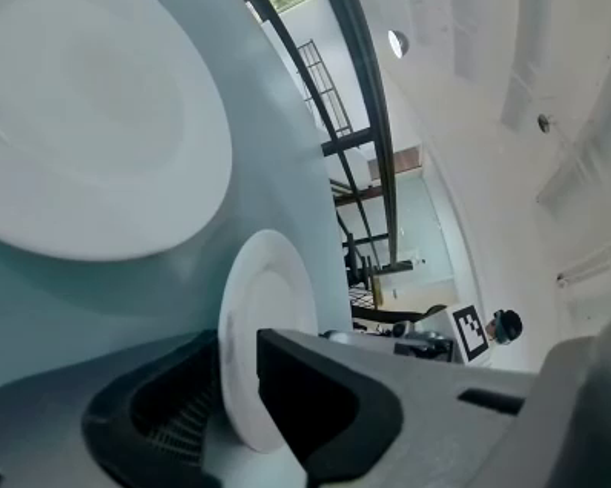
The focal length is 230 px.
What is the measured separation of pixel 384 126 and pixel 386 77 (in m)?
5.55

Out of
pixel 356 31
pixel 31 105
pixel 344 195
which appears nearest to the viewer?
pixel 31 105

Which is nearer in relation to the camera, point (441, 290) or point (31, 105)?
point (31, 105)

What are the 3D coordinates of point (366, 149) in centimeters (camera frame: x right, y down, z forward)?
(138.0, -199.5, 492.9)

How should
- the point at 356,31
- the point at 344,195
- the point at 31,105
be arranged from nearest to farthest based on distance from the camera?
1. the point at 31,105
2. the point at 356,31
3. the point at 344,195

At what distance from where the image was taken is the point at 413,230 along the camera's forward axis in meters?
5.84

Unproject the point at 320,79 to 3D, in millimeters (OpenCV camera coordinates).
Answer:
(636, -4462, 5619)

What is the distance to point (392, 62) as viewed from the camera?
15.933ft

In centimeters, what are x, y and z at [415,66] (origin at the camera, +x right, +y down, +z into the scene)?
(282.3, -394.1, 458.1)

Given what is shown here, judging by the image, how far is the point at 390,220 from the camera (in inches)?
74.00

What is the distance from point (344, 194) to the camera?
441.6 centimetres

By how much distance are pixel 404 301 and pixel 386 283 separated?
60.7 cm

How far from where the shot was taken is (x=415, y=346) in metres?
0.22

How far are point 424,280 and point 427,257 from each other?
1.762ft

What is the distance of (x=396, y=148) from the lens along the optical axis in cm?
463.3

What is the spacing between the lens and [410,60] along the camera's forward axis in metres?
4.64

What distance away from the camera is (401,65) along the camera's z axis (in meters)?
4.76

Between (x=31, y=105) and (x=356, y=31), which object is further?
(x=356, y=31)

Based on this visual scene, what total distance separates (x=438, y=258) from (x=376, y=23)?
20.512 feet

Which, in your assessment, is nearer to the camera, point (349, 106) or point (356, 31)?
point (356, 31)

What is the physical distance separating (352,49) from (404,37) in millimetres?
4354

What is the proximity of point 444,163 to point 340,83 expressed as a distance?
3331 mm

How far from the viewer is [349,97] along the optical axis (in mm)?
5219
